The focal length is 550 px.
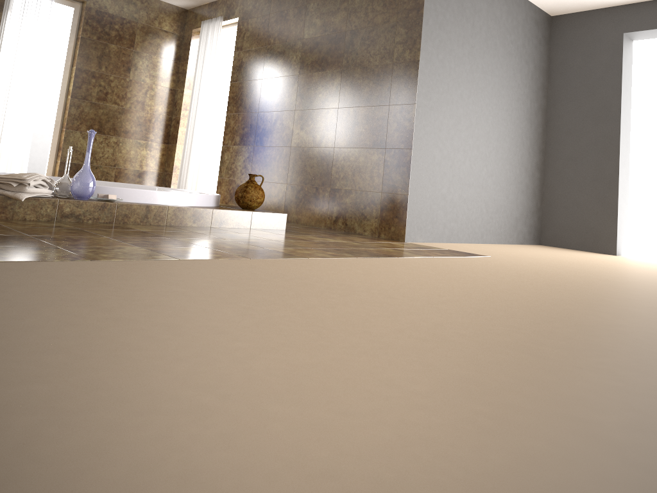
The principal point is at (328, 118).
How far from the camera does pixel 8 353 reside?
2.91 ft

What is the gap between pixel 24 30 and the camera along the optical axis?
5.89 metres

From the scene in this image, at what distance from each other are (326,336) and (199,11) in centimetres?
633

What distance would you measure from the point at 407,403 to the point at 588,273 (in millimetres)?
2832

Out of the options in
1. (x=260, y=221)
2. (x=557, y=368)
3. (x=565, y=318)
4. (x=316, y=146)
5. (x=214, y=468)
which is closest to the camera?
(x=214, y=468)

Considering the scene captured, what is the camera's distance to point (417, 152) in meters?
4.36

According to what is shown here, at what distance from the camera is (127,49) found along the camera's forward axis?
669 centimetres

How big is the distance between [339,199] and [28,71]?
12.0 feet

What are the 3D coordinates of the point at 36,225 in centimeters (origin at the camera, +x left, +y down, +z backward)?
(145, 53, -275)

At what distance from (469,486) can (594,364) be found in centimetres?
72

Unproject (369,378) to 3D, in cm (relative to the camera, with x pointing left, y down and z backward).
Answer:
(-7, 44, -95)

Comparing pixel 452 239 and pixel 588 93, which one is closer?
pixel 452 239

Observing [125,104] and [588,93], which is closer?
[588,93]

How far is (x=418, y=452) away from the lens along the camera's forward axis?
68 cm

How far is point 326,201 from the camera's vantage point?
488cm

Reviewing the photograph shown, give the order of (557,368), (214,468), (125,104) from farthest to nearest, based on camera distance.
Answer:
(125,104)
(557,368)
(214,468)

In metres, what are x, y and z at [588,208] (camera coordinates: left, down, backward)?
(-2.60, 0.89, -5.54)

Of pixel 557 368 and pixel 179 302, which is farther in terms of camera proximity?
pixel 179 302

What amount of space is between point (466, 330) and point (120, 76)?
6.04 metres

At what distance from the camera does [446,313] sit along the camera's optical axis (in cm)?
159

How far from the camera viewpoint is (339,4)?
5.19 m

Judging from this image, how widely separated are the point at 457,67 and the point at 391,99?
706 millimetres

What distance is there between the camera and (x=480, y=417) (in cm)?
82
